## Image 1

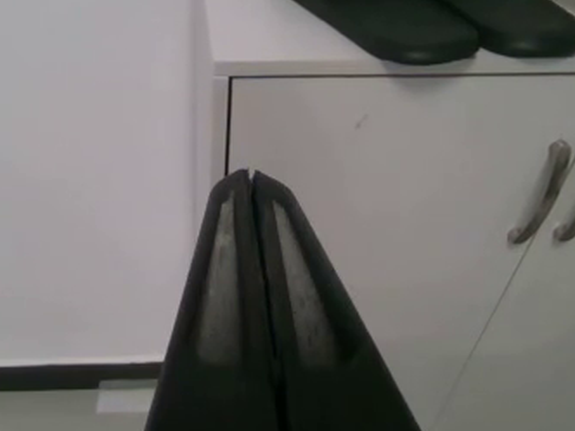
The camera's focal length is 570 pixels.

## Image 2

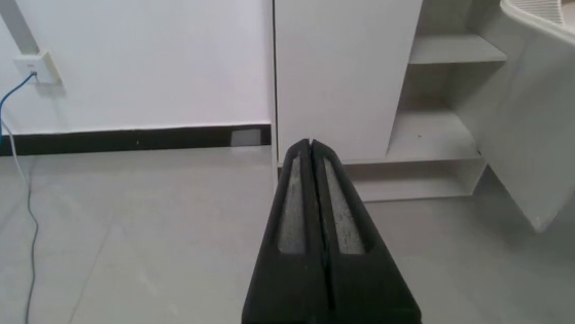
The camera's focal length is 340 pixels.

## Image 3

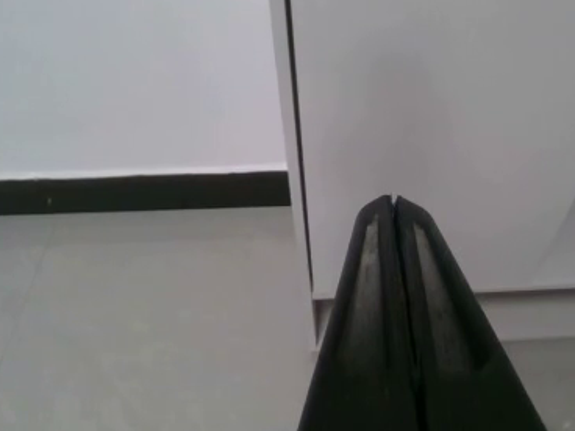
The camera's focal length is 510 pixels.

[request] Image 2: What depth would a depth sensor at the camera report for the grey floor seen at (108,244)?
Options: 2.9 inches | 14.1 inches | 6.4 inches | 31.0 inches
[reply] 31.0 inches
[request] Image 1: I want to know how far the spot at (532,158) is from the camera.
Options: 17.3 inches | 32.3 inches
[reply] 17.3 inches
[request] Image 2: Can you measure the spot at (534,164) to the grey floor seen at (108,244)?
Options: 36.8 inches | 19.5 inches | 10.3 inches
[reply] 36.8 inches
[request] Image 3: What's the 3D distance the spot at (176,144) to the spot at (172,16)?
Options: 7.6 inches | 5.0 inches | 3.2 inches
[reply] 7.6 inches
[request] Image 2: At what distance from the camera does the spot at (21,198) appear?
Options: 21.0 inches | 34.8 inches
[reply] 34.8 inches
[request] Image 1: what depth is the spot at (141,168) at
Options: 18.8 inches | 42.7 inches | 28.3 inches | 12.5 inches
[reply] 28.3 inches
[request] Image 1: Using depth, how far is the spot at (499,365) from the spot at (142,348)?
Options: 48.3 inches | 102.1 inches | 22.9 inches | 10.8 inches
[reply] 22.9 inches
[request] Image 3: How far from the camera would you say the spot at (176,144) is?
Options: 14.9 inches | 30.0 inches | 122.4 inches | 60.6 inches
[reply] 30.0 inches
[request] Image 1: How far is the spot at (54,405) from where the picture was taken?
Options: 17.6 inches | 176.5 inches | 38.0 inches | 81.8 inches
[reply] 38.0 inches
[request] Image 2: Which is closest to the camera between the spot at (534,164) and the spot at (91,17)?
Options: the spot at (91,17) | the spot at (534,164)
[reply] the spot at (534,164)
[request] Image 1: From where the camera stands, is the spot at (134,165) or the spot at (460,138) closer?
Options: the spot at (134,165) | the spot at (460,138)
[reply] the spot at (460,138)
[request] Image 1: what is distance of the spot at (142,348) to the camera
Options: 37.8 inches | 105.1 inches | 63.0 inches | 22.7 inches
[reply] 37.8 inches
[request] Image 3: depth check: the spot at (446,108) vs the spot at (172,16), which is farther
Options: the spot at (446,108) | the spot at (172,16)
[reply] the spot at (172,16)
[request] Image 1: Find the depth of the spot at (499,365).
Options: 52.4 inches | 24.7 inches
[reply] 24.7 inches
